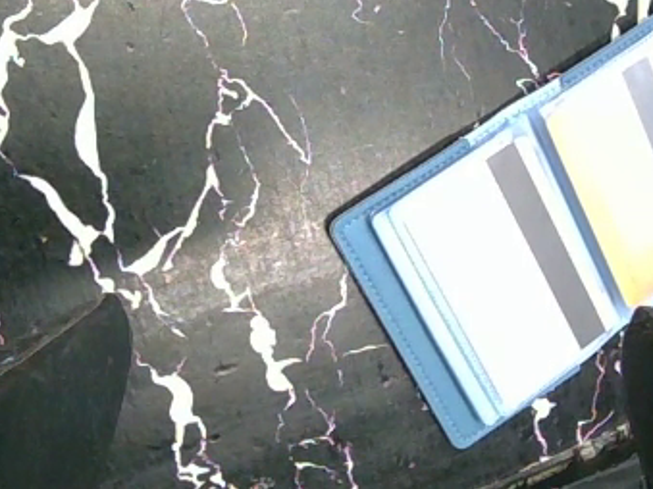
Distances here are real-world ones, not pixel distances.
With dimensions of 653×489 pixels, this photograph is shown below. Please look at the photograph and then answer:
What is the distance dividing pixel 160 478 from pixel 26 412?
0.184 m

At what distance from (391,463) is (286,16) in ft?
0.541

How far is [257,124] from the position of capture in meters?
0.272

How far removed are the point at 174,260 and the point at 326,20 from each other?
93 mm

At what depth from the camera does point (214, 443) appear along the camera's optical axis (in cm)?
28.9

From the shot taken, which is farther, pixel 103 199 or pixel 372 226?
pixel 372 226

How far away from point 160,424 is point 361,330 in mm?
75

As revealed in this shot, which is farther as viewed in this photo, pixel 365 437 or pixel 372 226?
pixel 365 437

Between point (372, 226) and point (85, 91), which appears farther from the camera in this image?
point (372, 226)

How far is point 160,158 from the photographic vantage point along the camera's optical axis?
0.869 feet

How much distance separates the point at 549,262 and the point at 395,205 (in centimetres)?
6.4

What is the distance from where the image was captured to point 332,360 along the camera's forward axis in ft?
0.970

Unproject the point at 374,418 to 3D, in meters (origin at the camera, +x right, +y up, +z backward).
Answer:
(0.018, -0.063, -0.305)

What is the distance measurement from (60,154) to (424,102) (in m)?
0.120

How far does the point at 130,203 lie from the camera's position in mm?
265

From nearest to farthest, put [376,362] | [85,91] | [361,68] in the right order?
1. [85,91]
2. [361,68]
3. [376,362]

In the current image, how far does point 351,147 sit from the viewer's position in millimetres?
282

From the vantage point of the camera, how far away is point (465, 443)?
12.38 inches

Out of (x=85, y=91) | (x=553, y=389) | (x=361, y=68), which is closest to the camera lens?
(x=85, y=91)

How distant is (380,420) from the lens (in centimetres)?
30.6

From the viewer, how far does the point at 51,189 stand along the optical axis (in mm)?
257

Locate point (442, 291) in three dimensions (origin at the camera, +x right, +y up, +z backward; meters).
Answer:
(0.041, -0.016, -0.290)

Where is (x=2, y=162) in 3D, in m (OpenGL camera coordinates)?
(-0.095, 0.024, -0.252)
